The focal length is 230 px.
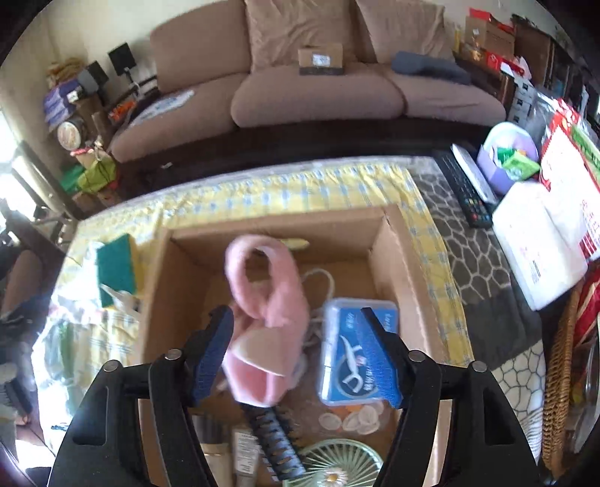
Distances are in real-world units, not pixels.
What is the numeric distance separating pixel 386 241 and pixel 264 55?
1.167 metres

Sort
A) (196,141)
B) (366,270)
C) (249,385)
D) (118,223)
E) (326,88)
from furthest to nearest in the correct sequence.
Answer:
1. (196,141)
2. (326,88)
3. (118,223)
4. (366,270)
5. (249,385)

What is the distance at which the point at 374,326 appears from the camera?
0.088 m

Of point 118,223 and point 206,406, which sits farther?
point 118,223

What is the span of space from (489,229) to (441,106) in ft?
2.288

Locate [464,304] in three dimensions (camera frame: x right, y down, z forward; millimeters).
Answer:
(204, 67, 218)

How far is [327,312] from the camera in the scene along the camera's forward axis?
0.571 feet

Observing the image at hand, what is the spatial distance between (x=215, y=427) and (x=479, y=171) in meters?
0.529

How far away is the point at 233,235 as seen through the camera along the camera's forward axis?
0.212m

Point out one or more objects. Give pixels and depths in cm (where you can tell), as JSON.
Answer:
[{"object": "dark hairbrush", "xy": [273, 441], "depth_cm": 13.5}, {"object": "pink fluffy band", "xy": [273, 299]}, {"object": "lilac bowl", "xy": [495, 174]}, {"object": "green fan", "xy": [337, 465]}, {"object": "blue floss box", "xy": [352, 355], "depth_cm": 16.1}, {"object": "wicker basket", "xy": [558, 374]}]

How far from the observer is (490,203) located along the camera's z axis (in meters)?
0.263

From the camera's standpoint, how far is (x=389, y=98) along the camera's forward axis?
65.0cm

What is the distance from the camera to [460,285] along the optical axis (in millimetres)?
232

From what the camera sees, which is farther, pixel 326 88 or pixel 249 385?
pixel 326 88

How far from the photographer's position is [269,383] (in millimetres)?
148

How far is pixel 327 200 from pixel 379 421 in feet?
0.940

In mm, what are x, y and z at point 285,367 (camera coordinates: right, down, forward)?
(-7, 89, 158)

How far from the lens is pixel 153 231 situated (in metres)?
0.335
